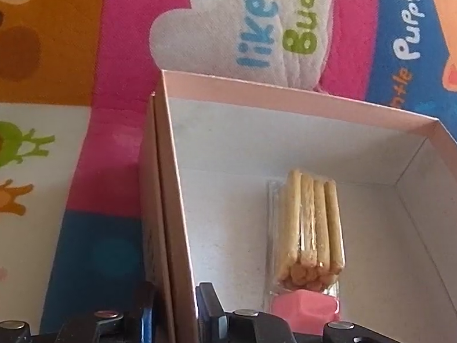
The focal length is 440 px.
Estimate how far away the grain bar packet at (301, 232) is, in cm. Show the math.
True span ≈ 3.9 cm
Endpoints: (268, 232), (341, 232)
Apparent span = 341 - 268 = 73 px
Depth = focal length × true span / apparent span = 440 × 3.9 / 73 = 23.5 cm
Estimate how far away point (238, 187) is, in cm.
24.6
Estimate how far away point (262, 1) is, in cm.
28.1
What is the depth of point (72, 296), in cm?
19.5
